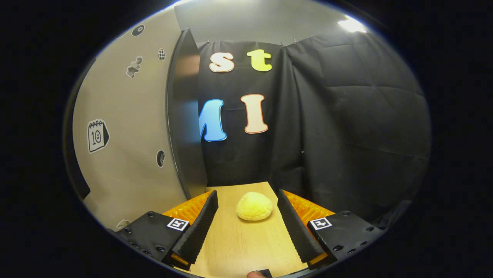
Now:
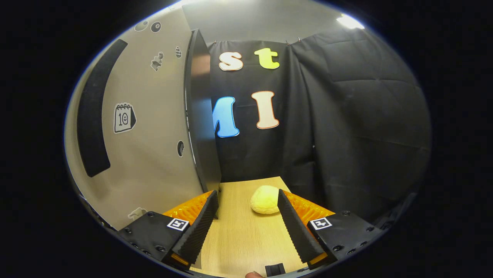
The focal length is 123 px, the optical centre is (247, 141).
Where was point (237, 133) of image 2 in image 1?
[224, 137]
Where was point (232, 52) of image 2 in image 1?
[224, 52]
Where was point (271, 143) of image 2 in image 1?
[259, 148]
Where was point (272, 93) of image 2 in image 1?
[262, 97]
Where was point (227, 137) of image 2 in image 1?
[213, 141]
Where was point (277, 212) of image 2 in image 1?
[264, 219]
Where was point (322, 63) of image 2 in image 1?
[316, 67]
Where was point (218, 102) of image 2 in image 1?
[205, 105]
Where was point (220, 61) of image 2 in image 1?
[211, 61]
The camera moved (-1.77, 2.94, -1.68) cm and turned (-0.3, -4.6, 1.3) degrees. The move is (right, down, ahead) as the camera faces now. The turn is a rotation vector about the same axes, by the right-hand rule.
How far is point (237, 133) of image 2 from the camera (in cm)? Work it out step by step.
In image 1: (224, 137)
Lens distortion: small
Corrected for the turn = (224, 137) rotated by (0.3, 4.6, -1.3) degrees = (234, 137)
Shift in y = 137 − 133 = 4 px, too small to triangulate
Depth by eye ≈ 78.6 cm
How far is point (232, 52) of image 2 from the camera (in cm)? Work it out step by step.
In image 1: (224, 52)
Lens distortion: too large to triangulate
Depth by eye ≈ 72.9 cm
